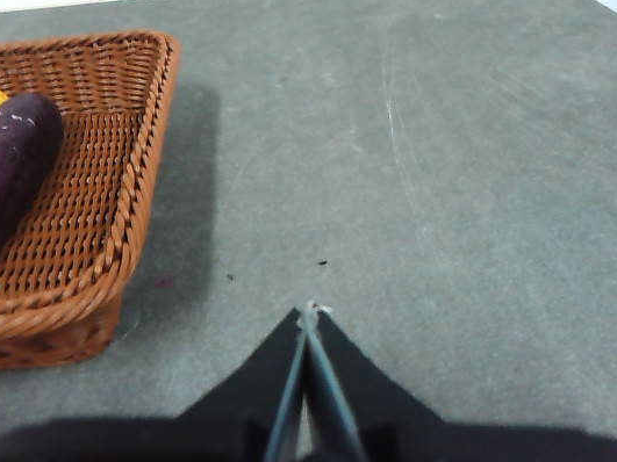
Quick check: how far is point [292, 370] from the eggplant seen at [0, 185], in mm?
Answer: approximately 267 millimetres
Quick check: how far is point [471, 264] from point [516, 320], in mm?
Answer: approximately 42 millimetres
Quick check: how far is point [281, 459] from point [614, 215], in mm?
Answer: approximately 297 millimetres
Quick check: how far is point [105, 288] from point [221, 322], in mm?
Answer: approximately 76 millimetres
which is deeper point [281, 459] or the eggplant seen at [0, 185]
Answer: the eggplant seen at [0, 185]
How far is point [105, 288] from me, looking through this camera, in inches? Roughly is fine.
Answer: approximately 8 inches
